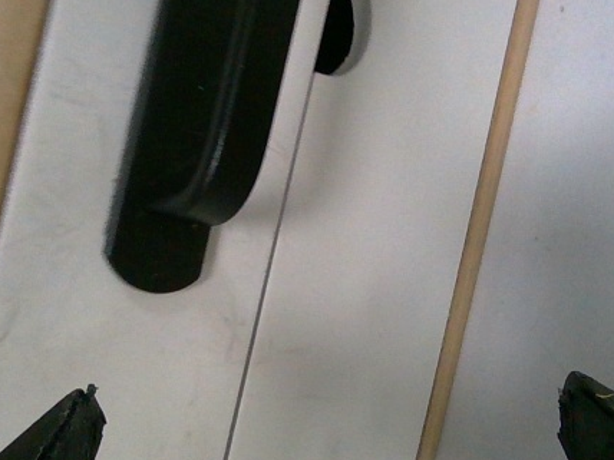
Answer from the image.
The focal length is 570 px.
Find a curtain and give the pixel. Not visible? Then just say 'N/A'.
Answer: N/A
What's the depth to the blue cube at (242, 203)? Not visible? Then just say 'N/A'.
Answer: N/A
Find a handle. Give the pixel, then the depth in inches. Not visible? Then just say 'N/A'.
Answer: (211, 79), 5.1 inches
